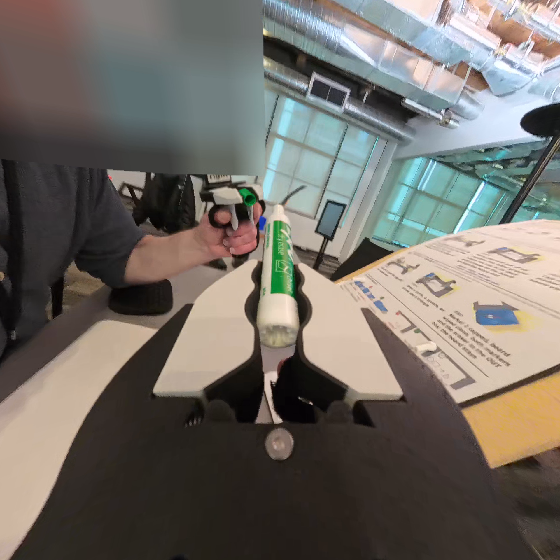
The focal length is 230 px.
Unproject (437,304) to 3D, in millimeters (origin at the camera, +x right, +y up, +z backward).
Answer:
(197, -30, -294)

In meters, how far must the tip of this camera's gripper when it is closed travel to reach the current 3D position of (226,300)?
0.06

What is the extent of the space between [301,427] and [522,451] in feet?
0.67

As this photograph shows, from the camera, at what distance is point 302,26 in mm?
2517

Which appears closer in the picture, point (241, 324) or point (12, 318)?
point (241, 324)

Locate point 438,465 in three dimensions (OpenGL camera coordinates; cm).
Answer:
(3.4, -4.0, -5.0)

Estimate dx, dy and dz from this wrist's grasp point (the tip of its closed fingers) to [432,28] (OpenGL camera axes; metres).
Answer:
(1.380, 2.261, -1.975)

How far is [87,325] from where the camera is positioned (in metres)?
0.42

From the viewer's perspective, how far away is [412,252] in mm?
423

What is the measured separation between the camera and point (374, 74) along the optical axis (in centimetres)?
290.1

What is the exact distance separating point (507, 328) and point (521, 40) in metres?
3.99

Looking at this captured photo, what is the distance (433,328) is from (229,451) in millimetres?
287

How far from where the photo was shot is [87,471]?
48 millimetres

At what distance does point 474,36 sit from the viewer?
210.5cm

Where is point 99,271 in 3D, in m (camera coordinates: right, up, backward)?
(-0.359, 0.017, -0.466)

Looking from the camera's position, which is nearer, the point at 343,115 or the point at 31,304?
the point at 31,304

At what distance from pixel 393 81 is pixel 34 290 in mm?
3993

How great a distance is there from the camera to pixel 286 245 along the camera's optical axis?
0.13m

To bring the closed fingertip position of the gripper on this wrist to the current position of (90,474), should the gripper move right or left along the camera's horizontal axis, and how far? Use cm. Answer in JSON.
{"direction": "left", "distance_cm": 3.8}

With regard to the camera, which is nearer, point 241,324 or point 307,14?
point 241,324

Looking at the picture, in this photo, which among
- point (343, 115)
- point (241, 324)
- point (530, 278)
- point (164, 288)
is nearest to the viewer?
point (241, 324)

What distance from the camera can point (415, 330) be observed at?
0.907ft

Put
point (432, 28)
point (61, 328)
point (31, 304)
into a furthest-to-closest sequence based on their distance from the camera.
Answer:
point (432, 28) > point (61, 328) > point (31, 304)

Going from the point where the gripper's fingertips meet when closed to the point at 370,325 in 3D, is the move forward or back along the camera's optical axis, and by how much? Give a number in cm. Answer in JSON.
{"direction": "back", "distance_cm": 5.8}

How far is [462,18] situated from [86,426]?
346.3 centimetres

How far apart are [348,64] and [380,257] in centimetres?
290.9

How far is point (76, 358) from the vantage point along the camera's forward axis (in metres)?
0.36
